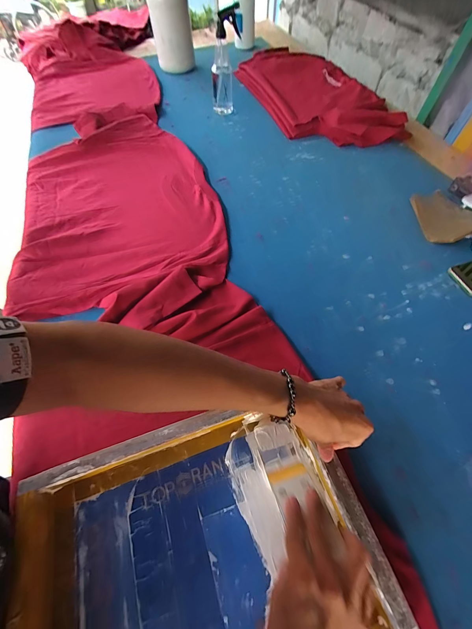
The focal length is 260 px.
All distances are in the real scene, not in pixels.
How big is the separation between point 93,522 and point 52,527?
53 millimetres

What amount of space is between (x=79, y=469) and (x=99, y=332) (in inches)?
9.78

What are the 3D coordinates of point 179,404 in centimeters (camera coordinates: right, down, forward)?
(-5.2, 8.4, 24.2)

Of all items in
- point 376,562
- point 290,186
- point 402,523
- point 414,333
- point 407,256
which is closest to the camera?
point 376,562

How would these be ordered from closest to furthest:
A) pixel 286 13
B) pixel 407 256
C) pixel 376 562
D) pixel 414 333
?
pixel 376 562
pixel 414 333
pixel 407 256
pixel 286 13

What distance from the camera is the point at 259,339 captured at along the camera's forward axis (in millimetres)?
469

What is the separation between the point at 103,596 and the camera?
12.01 inches

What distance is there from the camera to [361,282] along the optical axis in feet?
1.778

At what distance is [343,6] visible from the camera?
3.758 feet

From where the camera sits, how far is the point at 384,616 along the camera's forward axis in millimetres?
298

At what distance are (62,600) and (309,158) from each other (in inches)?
39.94

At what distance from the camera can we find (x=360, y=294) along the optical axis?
1.726ft

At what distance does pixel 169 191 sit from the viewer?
0.704 metres

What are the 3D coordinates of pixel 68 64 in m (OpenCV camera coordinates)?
(-0.767, -1.146, 1.185)

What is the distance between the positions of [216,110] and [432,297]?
2.961 feet

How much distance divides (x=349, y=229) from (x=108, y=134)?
0.768 meters

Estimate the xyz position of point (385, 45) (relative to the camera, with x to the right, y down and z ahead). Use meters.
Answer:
(0.594, -1.069, 1.027)

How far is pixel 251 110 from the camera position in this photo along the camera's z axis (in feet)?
2.867

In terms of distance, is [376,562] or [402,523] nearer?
[376,562]

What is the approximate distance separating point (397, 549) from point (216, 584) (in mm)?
226

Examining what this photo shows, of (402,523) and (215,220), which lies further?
(215,220)

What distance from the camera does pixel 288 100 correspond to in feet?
2.937

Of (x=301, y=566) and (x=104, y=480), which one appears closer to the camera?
(x=301, y=566)
